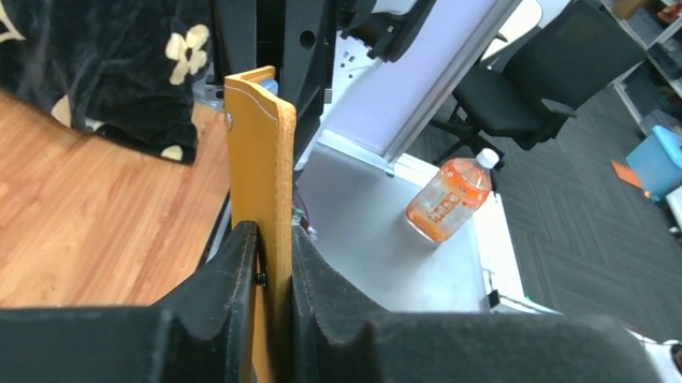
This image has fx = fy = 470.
If I flick the orange bottle at (451, 197) sideways toward whichever left-or-right border of the image is closest, does it go left or right?
right

To centre the orange bottle at (451, 197) in the shot, which way should the camera pan, left or right?
right

If the gripper traveled in a straight line from the camera to each object, which trip would be shorter, the orange bottle at (451, 197) or the wallet?
the wallet

